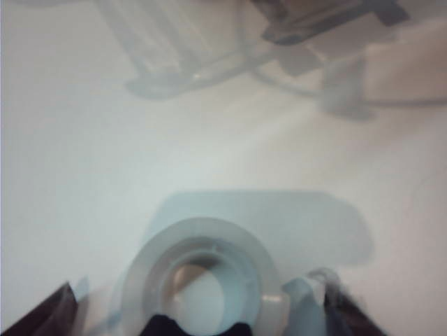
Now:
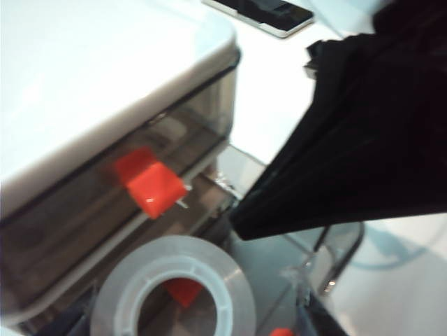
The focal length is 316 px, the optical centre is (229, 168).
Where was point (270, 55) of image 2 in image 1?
out of view
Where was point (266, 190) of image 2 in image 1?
moved
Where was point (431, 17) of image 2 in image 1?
out of view
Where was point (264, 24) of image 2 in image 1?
out of view
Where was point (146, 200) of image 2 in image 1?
out of view
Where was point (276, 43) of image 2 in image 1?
out of view
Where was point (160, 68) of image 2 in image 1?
out of view
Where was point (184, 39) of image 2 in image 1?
out of view
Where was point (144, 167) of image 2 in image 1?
out of view
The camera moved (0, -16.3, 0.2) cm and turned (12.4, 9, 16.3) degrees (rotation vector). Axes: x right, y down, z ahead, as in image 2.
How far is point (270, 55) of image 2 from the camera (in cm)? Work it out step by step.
Same point in image 1: out of view, so can't triangulate
Depth by eye ≈ 40.2 cm
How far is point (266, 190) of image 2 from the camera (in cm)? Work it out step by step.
Same point in image 1: it moved, so can't triangulate
Depth by eye ≈ 12.0 cm
